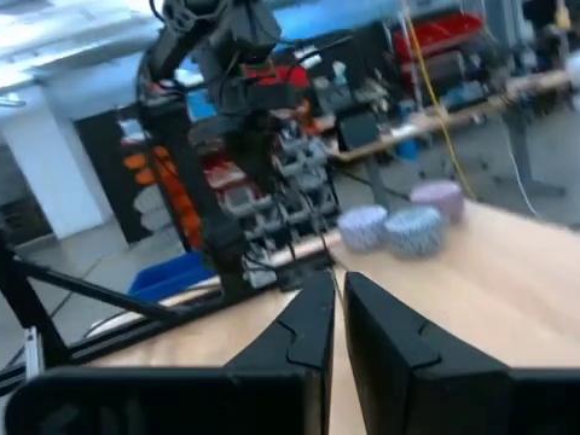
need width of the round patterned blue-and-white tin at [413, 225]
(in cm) Roughly 6.2 cm.
